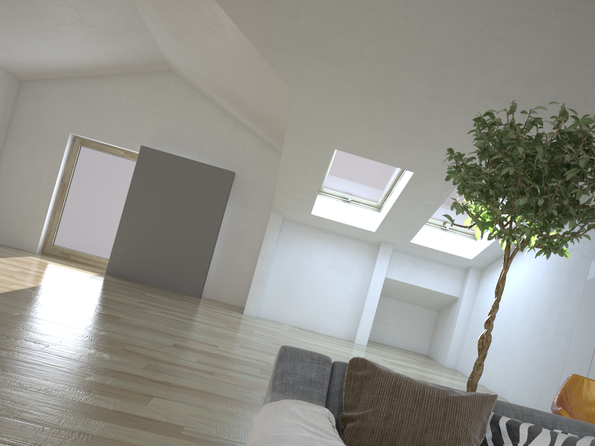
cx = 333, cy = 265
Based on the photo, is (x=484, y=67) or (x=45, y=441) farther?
(x=484, y=67)

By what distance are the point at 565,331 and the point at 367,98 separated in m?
3.42

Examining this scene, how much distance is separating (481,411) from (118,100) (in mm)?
8963

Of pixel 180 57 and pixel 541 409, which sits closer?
pixel 541 409

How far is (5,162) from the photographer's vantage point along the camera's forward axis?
345 inches

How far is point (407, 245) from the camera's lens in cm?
837

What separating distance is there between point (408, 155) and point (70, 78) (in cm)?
633

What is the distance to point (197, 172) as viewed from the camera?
8.77m

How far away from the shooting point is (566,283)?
6.10m

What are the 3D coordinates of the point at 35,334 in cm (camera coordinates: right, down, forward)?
(-217, 50, 375)

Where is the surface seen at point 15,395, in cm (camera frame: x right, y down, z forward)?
(-157, 64, 255)

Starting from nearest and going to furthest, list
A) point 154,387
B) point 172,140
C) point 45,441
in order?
point 45,441
point 154,387
point 172,140

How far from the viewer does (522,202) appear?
7.09 ft

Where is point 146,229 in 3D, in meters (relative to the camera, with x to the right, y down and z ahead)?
(-3.15, -0.61, 8.70)

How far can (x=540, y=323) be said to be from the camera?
643 cm

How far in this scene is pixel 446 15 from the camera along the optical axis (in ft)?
14.1

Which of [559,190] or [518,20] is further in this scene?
[518,20]

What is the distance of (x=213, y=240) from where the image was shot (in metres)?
8.82

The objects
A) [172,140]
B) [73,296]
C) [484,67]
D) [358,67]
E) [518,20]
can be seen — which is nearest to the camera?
[518,20]

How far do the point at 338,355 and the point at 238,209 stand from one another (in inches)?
148

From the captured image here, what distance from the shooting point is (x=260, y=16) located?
15.5ft

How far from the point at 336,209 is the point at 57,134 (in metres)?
5.02

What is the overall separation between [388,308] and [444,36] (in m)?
5.68
